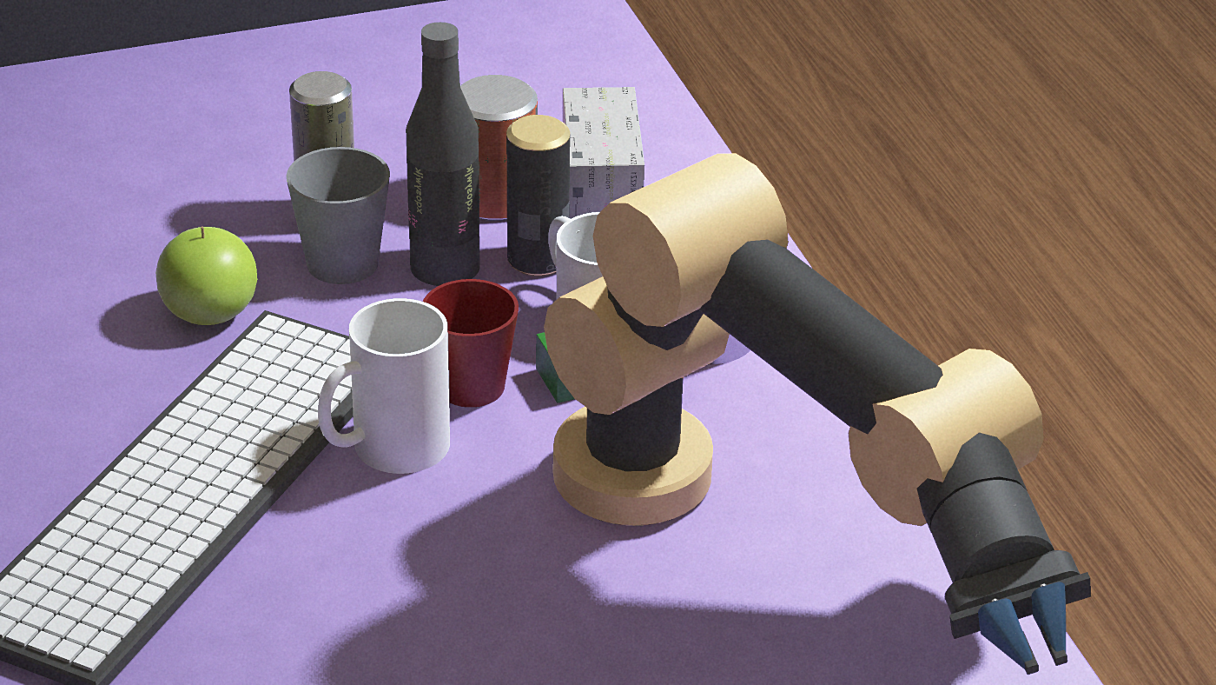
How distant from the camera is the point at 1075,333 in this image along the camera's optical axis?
3.323 metres

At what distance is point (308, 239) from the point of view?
2222mm

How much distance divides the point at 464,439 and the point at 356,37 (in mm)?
639

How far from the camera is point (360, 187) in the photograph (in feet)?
7.421

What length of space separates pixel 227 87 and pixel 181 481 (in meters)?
0.606

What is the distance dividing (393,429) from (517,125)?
0.321 meters

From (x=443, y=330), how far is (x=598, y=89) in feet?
1.435

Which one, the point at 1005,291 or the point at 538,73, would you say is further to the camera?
the point at 1005,291

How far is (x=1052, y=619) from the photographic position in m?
1.743

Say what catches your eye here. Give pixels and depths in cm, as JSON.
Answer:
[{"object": "box", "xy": [602, 146], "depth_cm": 228.7}]

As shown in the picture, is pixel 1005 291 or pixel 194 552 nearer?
pixel 194 552

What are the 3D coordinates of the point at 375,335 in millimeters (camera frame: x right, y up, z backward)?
(-180, 6, -2045)

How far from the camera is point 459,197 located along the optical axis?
2196 mm

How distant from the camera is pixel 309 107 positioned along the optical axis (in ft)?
7.326

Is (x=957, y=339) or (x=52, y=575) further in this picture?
(x=957, y=339)

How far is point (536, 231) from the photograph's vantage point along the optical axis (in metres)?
2.228

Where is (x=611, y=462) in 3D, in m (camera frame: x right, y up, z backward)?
(0.002, -0.091, -1.996)

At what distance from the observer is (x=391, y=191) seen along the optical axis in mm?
2362
